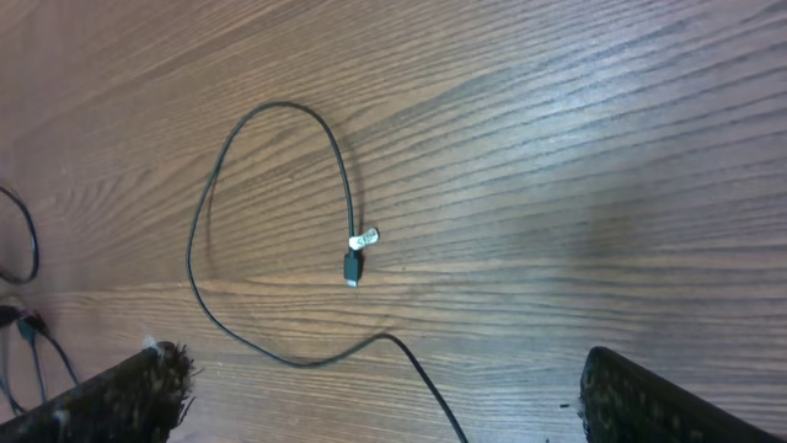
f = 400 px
Operator: Ignoring left-right and up-down, how far ahead of the fingers along the tool axis is the small plug near (x=353, y=260)? A rough figure will do.
Robot: 0.19m.
Operator: Check: the small plug near (x=353, y=260) lies to the left of the end effector?
Robot: Yes.
